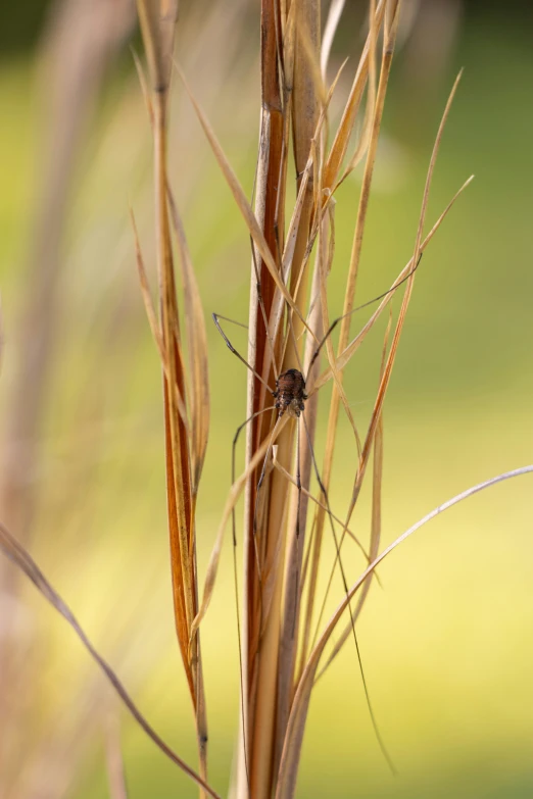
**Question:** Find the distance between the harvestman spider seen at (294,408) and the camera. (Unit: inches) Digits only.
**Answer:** 5.4

